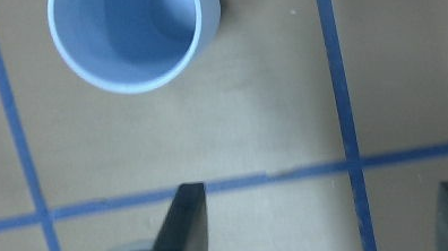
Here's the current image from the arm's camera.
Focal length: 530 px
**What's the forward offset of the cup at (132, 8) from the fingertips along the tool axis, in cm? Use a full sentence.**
The approach-axis offset between the TCP and the cup at (132, 8) is 19.8cm.

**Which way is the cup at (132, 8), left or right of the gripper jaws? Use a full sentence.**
Aligning the TCP with the cup at (132, 8) requires a shift to the left.

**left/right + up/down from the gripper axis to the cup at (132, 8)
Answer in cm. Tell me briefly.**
It's 11.5cm left and 4.4cm up.

